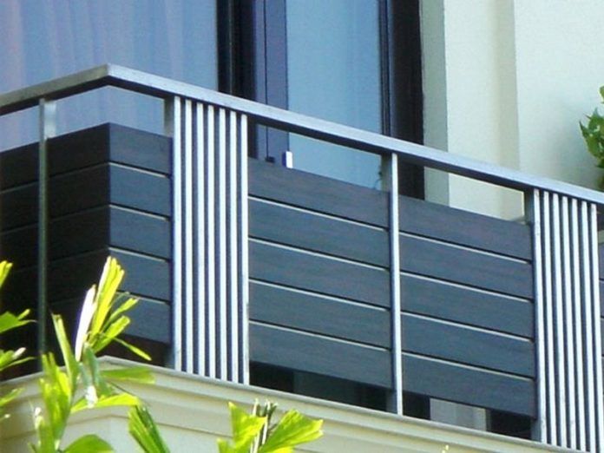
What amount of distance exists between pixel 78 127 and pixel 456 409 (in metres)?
3.08

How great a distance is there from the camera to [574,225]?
16437 mm

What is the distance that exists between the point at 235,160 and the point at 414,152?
1.42 metres

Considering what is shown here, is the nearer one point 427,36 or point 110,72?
point 110,72

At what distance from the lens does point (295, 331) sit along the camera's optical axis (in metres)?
14.4

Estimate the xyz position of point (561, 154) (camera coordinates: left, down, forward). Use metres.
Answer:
(-1.26, -0.35, 20.02)

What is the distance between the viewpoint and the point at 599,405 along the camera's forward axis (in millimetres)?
16203

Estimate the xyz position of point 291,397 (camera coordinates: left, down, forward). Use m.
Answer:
(0.04, 0.57, 13.76)

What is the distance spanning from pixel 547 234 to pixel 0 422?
3.73 metres

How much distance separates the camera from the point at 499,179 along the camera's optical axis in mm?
16031

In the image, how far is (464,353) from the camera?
1559 centimetres

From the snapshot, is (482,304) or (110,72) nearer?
(110,72)

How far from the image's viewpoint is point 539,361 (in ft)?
52.3

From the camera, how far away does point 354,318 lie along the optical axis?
14.9m

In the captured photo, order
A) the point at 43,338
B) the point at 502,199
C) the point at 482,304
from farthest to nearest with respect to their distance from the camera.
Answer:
the point at 502,199 > the point at 482,304 > the point at 43,338

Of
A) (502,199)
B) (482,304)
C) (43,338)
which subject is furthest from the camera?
(502,199)

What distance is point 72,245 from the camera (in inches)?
531

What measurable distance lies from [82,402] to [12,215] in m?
5.43

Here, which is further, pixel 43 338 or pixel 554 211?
pixel 554 211

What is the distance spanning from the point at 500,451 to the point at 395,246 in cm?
85

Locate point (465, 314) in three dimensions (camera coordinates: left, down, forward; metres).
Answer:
(-0.62, 0.34, 15.68)

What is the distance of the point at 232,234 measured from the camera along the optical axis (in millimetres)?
14016

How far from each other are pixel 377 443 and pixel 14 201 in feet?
5.12
